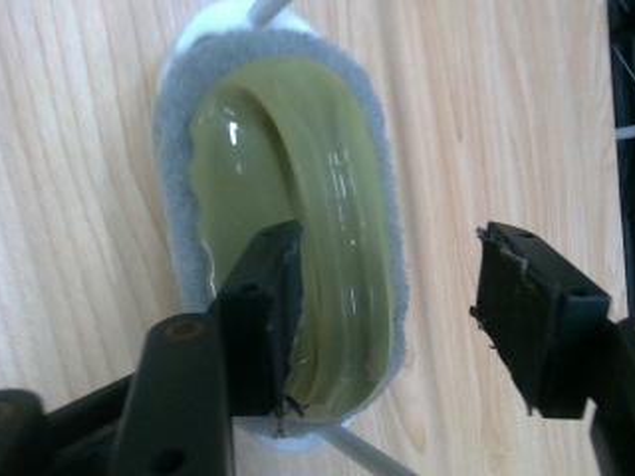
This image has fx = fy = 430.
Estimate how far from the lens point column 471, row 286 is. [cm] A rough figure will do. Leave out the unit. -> 25
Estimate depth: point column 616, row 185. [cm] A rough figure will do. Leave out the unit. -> 34
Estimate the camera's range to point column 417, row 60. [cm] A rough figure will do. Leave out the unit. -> 22
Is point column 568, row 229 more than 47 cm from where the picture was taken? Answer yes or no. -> No.
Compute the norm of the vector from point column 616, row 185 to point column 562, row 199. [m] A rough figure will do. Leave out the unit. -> 0.08
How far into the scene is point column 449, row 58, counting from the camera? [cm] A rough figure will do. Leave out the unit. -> 24
